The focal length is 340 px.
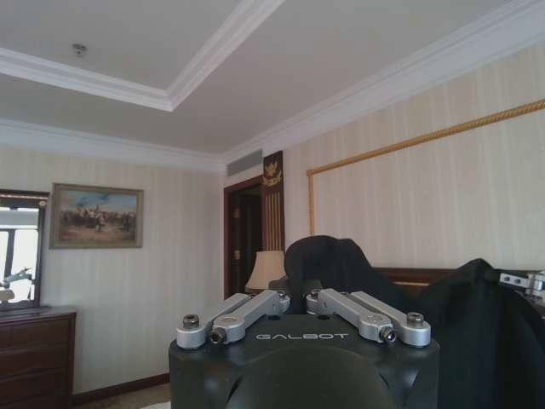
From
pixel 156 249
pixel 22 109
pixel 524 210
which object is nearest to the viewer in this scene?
pixel 524 210

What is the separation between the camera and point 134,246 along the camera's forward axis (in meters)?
3.34

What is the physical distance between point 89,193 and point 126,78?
4.121 ft

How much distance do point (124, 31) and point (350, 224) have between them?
6.171ft

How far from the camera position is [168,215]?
11.774 feet

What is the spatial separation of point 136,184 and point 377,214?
2433 mm

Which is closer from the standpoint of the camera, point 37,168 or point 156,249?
point 37,168

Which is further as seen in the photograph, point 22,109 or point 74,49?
point 22,109

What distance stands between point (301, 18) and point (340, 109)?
37.57 inches

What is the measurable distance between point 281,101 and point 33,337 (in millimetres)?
2542

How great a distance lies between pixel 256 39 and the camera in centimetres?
184.9

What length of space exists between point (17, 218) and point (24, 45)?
4.762 feet

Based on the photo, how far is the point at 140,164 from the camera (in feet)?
11.39

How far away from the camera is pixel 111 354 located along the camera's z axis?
3.11m

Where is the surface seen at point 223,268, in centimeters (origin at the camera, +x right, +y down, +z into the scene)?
(-57.6, 68.6, 389.0)

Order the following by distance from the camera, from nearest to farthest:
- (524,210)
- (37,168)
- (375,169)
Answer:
(524,210)
(375,169)
(37,168)

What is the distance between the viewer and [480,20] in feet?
5.68

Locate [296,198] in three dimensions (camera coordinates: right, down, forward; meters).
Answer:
(0.204, -0.093, 2.906)

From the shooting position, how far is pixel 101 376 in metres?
3.04

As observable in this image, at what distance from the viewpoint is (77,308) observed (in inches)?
117.73

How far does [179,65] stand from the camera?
2292 mm

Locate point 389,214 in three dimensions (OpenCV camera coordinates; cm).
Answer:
(75.0, 3.0, 215.5)

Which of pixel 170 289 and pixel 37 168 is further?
pixel 170 289
